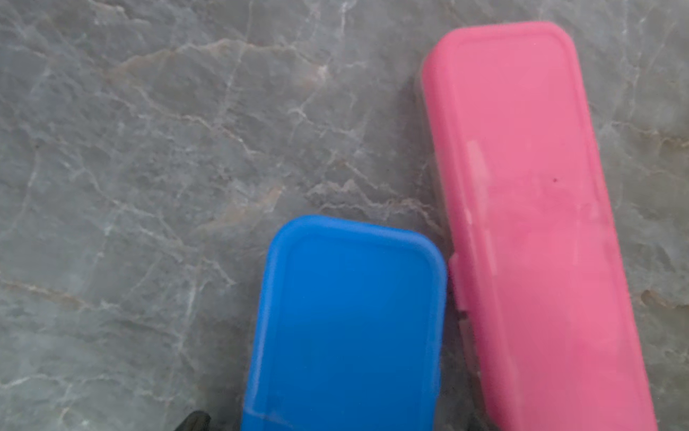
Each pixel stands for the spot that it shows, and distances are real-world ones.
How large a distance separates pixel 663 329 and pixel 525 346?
0.242ft

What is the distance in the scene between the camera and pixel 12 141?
0.10 metres

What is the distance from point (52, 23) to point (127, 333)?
0.277ft

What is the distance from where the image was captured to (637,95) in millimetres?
137

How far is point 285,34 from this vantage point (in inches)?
4.46

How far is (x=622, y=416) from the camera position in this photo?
0.312ft

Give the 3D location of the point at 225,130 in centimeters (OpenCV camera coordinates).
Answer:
(-3.6, -2.3, 10.6)

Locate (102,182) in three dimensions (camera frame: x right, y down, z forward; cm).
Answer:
(-6.8, -0.8, 9.8)

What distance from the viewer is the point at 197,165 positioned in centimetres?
10.4

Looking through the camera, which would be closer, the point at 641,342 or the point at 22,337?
the point at 22,337

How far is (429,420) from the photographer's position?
86 millimetres

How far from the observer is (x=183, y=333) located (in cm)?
9.7

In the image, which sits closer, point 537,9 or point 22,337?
point 22,337

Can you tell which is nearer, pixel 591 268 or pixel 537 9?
pixel 591 268

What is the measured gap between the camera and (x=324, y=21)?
0.12 m

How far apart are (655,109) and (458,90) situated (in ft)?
0.30

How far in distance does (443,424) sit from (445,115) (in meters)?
0.09

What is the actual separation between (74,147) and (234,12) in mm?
60

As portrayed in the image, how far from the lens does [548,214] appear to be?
0.334ft

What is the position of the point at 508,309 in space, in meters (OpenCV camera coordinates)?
(0.044, 0.024, 0.096)

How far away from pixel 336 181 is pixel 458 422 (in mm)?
80
